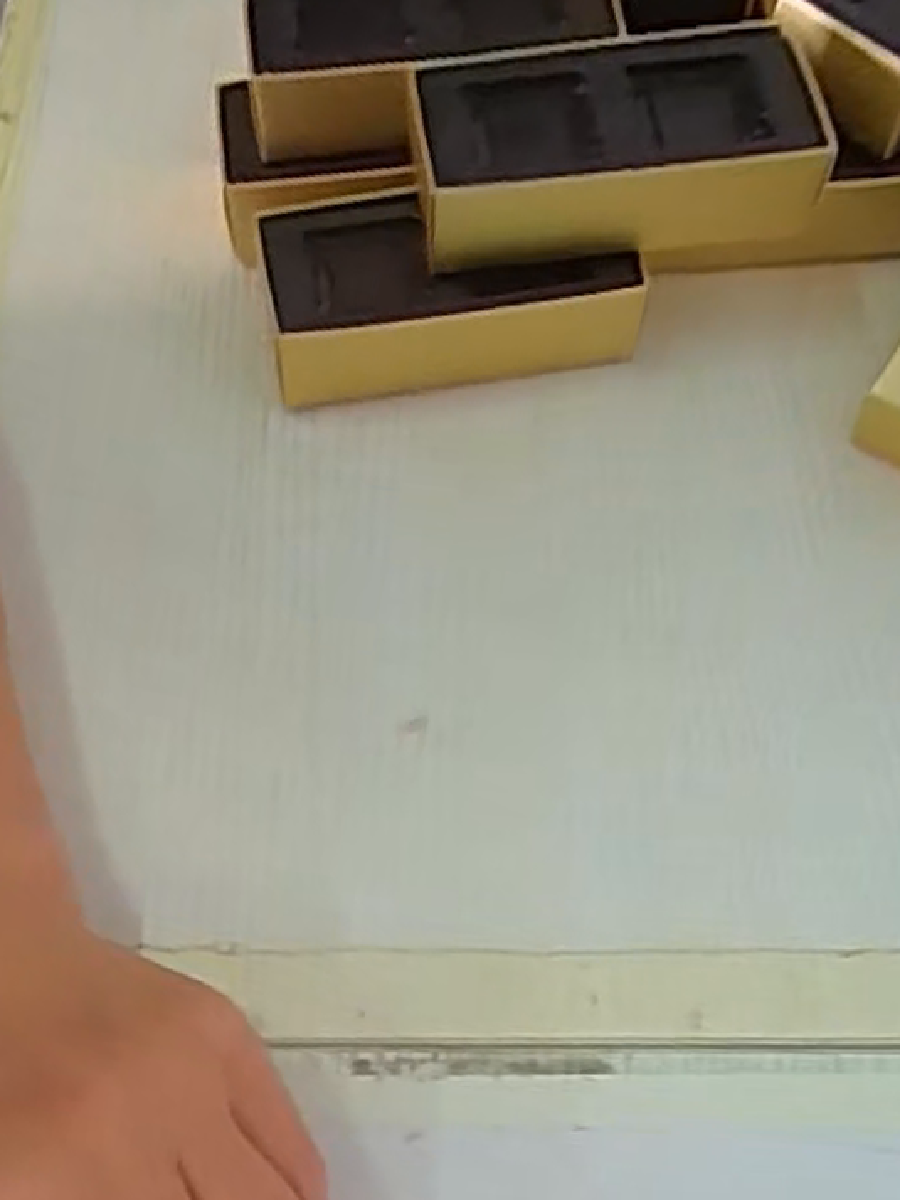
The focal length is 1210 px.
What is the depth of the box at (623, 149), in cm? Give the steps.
Endpoints: (419, 178), (833, 126)
True span ≈ 12.2 cm
Span in pixels = √((833 − 419)² + (178 − 126)²) = 417 px
Distance from the camera = focal length × true span ÷ span in pixels = 1210 × 12.2 ÷ 417 = 35.4 cm
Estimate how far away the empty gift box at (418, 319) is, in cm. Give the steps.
Endpoints: (270, 315), (638, 259)
True span ≈ 11.6 cm
Span in pixels = √((638 − 270)² + (315 − 259)²) = 372 px
Distance from the camera = focal length × true span ÷ span in pixels = 1210 × 11.6 ÷ 372 = 37.7 cm
